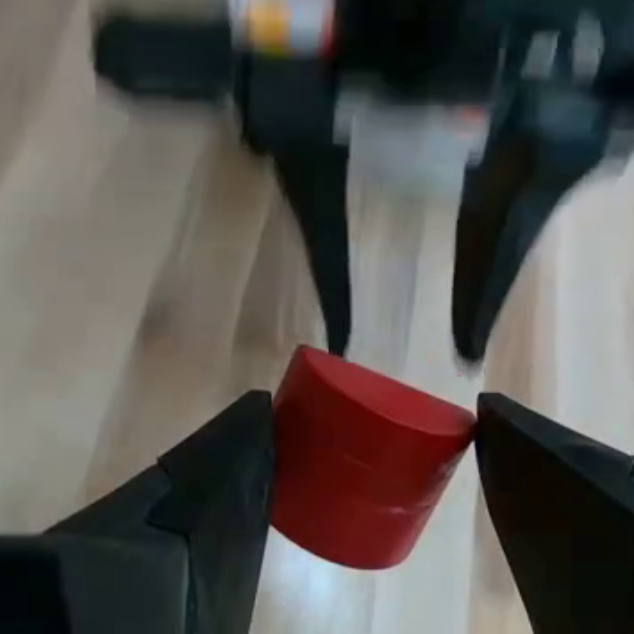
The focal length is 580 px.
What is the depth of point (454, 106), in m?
0.167
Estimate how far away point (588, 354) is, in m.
0.320
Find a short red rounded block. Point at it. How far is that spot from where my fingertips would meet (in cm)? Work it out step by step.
Where the fingertips would meet: at (380, 414), depth: about 10.9 cm
Short red rounded block: at (365, 459), depth: about 9.7 cm
Ahead = object depth - fingertip depth = 9.7 - 10.9 = -1.2 cm
Right of the fingertips: about -0.4 cm
Down from the fingertips: about 0.6 cm
Distance = sqrt(ahead^2 + right^2 + down^2) = sqrt((-1.2)^2 + (-0.4)^2 + 0.6^2) = 1.4 cm
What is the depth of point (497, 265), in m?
0.179
